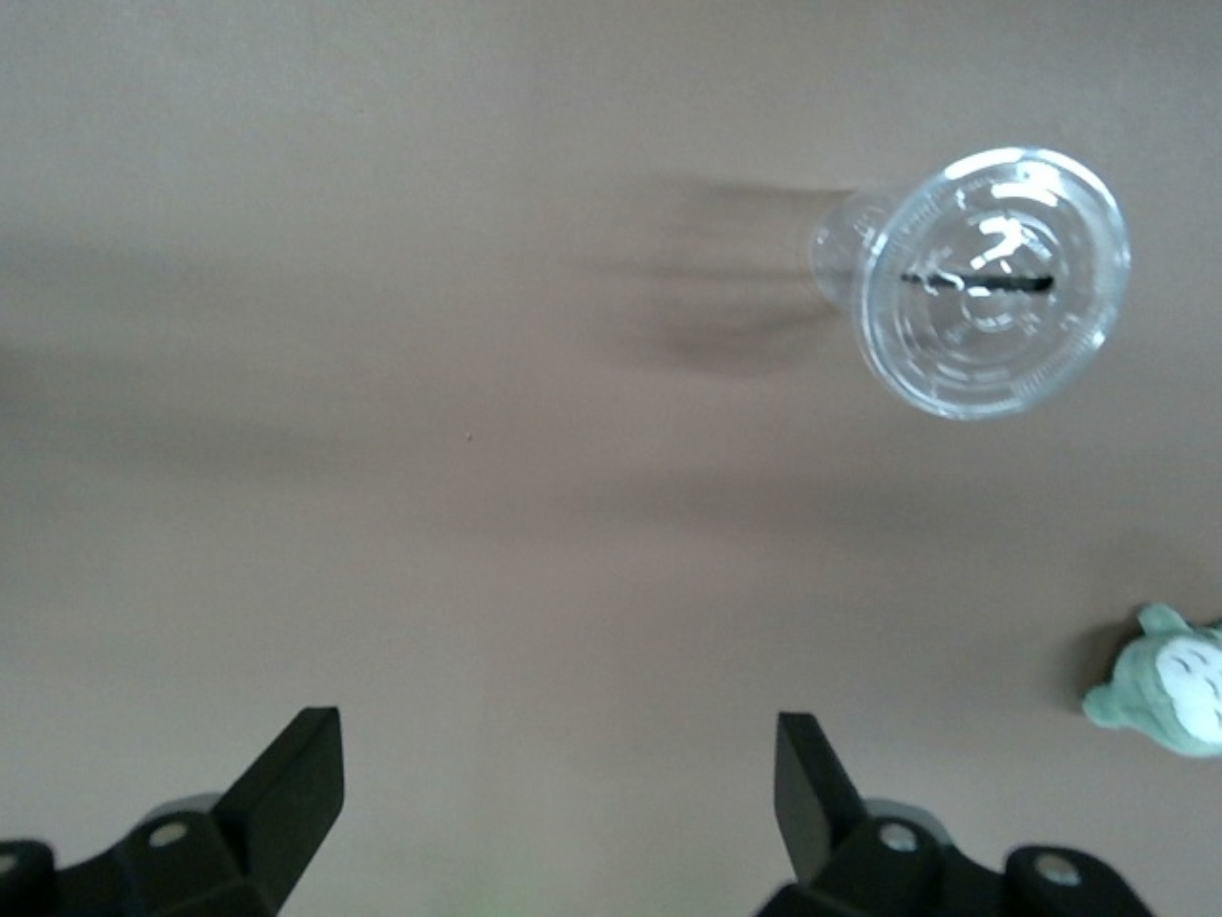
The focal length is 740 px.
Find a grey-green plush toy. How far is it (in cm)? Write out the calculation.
Location: (1165, 684)
Edge pixels: (1149, 736), (1187, 622)
Size in the image = sqrt((1187 - 1149)^2 + (736 - 622)^2) = 120 px
Actual size ≈ 7.9 cm
Depth = focal length * actual size / size in the image = 740 * 7.9 / 120 = 48.7 cm
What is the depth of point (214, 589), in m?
0.464
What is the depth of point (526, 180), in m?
0.382
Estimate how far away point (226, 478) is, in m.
0.436
